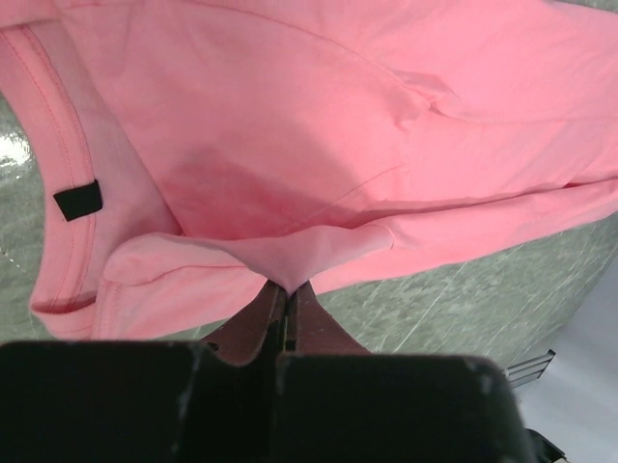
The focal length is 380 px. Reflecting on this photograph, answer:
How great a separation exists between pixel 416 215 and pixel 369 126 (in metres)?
0.10

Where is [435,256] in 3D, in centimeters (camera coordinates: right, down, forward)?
(12.4, 2.2, 36.8)

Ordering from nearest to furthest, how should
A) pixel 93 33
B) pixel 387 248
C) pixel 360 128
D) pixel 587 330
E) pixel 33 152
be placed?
pixel 93 33 → pixel 33 152 → pixel 360 128 → pixel 387 248 → pixel 587 330

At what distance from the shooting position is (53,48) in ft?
0.54

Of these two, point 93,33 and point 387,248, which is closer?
point 93,33

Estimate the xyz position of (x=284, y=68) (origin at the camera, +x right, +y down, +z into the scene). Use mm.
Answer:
(-13, -95, 215)

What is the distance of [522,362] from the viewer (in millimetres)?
713

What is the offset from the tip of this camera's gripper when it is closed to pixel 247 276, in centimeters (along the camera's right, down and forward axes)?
(-3.8, 1.3, 12.7)

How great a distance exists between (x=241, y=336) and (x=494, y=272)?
1.508ft

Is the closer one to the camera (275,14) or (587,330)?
(275,14)

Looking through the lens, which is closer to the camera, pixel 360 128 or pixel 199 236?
pixel 199 236

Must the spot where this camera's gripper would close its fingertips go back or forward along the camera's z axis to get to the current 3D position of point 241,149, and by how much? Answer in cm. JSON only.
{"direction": "forward", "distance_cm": 7.6}

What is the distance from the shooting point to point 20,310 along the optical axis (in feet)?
0.70

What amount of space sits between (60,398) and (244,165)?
0.682ft

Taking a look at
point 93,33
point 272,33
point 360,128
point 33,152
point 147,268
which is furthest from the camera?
point 360,128

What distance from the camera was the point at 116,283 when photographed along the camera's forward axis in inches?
8.71

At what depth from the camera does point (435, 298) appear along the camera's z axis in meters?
0.43

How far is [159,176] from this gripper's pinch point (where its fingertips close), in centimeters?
10.7

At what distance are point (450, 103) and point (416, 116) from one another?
29 millimetres

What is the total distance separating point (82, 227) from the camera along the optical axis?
0.20m

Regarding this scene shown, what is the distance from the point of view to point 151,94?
0.601ft

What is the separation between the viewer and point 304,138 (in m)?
0.24

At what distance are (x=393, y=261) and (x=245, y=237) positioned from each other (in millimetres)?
149

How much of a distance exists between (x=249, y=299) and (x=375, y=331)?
174 millimetres

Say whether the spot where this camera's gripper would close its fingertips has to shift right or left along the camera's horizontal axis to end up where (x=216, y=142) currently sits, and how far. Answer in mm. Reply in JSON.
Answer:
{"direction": "left", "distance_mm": 46}

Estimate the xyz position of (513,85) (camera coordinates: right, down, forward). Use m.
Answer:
(0.172, -0.124, 0.312)

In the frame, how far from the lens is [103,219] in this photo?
0.20 meters
